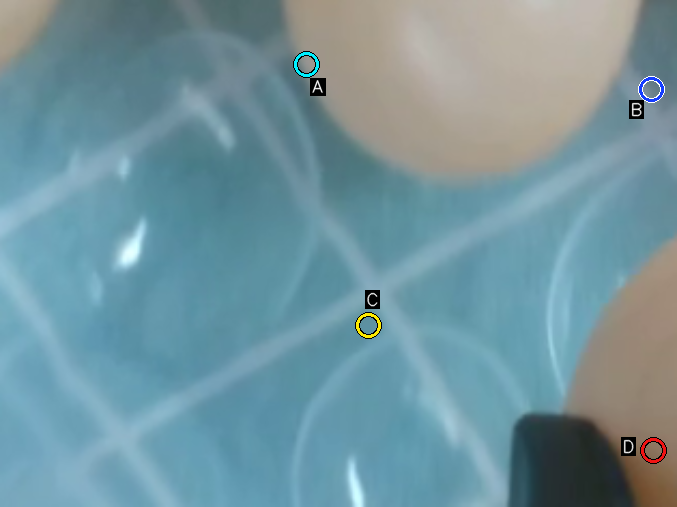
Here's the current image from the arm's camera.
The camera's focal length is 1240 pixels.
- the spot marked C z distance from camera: 19.3 cm.
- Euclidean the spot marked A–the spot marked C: 5.3 cm.
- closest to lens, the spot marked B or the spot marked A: The spot marked A.
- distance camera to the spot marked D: 10.9 cm.
